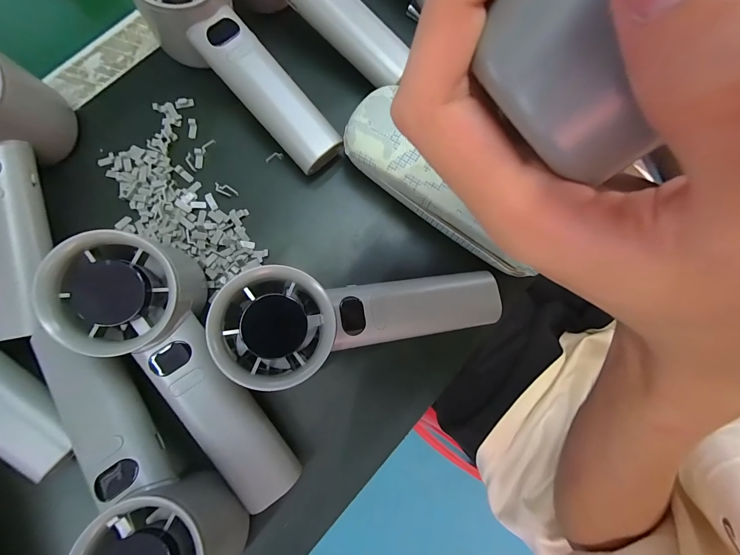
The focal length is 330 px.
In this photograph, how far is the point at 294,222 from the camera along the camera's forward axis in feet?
0.749

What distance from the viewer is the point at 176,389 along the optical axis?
167mm

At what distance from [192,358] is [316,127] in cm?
15.4

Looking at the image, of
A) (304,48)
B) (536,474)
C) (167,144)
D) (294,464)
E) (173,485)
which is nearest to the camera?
(173,485)

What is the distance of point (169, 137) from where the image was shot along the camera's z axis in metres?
0.224

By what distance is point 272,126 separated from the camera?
0.691 ft

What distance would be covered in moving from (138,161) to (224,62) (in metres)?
0.086

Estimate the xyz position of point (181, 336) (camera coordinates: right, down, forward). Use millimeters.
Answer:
(-96, 30, 169)

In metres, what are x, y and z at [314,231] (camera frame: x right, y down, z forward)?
(-0.038, -0.032, 0.228)

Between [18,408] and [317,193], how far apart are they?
7.95 inches

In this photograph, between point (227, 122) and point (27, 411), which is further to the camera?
point (227, 122)

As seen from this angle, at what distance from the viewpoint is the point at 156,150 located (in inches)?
8.72

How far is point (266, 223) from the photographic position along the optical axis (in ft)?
0.737

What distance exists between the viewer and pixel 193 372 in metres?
0.169

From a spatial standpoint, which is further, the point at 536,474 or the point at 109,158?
the point at 536,474

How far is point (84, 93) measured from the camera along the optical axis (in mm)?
229

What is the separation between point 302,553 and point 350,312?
14.9 centimetres

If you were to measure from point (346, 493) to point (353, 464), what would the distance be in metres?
0.016

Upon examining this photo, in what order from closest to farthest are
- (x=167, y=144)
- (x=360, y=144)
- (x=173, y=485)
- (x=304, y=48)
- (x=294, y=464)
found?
1. (x=173, y=485)
2. (x=294, y=464)
3. (x=360, y=144)
4. (x=167, y=144)
5. (x=304, y=48)

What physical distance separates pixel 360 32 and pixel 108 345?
23.5 cm

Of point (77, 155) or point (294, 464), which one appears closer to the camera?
point (294, 464)

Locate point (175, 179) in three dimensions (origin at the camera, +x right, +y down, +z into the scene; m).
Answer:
(-0.129, -0.065, 0.219)

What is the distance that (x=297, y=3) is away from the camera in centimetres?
21.9
